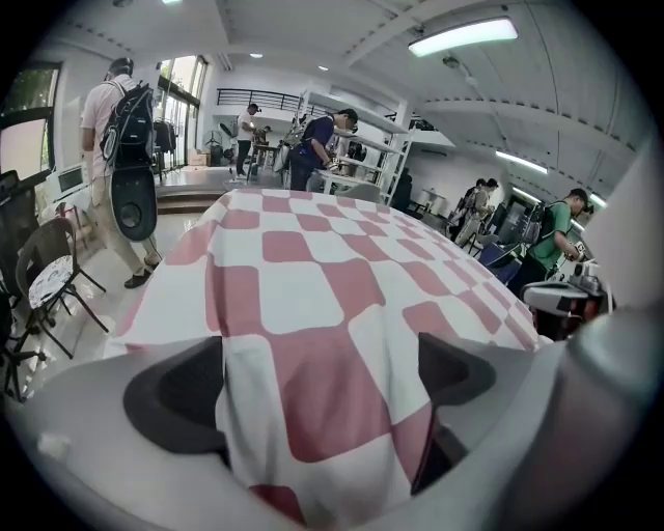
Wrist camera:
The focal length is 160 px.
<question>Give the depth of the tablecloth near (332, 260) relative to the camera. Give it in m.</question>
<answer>About 0.202 m</answer>
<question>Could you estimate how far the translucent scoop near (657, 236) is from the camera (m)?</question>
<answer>I don't see a translucent scoop.</answer>
